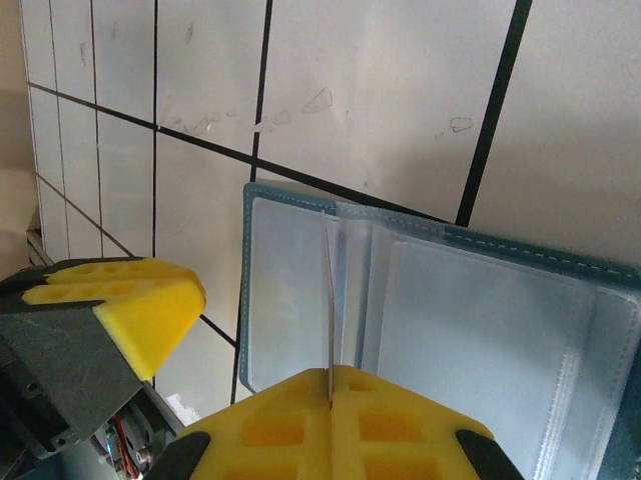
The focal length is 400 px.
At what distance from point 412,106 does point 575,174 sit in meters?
0.050

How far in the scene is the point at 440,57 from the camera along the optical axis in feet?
0.370

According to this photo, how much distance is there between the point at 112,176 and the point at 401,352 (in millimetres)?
264

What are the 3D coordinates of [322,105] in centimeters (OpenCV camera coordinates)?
(0.1, -5.1, 14.6)

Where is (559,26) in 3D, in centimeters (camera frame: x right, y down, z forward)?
(5.6, -5.1, 9.2)

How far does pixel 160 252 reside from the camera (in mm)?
261

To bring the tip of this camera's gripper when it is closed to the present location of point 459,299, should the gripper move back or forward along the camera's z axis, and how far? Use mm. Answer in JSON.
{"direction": "forward", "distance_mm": 19}

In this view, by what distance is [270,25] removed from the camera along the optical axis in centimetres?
15.8

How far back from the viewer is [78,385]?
5.61 inches

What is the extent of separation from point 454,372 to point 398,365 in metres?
0.020

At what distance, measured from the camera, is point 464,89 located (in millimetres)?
109

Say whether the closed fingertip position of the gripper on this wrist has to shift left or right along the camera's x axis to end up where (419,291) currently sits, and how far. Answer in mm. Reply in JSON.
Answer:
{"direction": "right", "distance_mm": 28}

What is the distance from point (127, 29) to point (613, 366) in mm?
292

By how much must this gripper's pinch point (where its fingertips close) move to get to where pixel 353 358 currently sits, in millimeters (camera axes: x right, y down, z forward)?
(10, 7, 51)

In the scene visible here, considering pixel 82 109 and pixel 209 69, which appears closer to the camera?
pixel 209 69

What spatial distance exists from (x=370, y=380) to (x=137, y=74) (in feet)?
0.803

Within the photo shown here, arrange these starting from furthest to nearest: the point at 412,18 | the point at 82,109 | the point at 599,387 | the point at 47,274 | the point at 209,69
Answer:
the point at 82,109 > the point at 209,69 > the point at 47,274 > the point at 412,18 > the point at 599,387

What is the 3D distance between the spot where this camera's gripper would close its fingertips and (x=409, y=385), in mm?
49

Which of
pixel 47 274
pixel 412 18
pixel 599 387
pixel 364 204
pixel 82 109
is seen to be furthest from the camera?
pixel 82 109

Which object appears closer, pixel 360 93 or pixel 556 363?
pixel 556 363

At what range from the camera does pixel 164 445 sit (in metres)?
0.308

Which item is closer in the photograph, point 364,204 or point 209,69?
point 364,204

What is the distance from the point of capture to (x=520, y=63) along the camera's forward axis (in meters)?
0.099

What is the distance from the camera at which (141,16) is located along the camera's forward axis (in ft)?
0.751

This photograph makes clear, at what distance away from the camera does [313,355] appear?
0.160 metres

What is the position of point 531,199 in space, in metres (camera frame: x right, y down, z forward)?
(0.055, -0.012, 0.102)

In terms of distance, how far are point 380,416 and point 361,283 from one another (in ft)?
0.228
